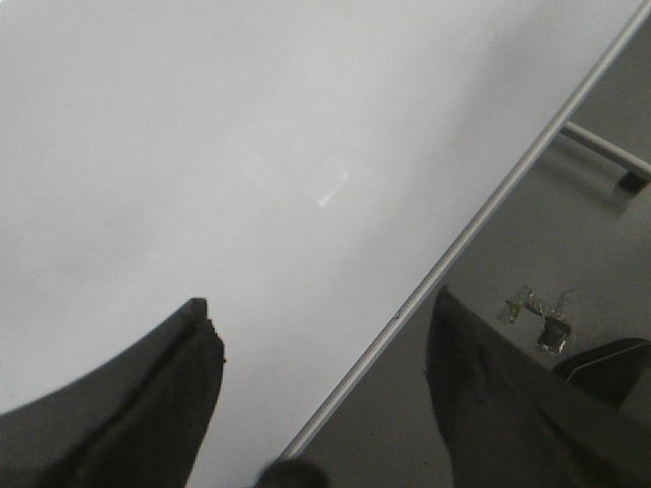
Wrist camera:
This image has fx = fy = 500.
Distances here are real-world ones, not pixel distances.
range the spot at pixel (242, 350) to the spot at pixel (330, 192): 13.1 cm
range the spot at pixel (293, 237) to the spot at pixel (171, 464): 27.0 cm
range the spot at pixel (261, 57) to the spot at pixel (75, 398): 26.4 cm
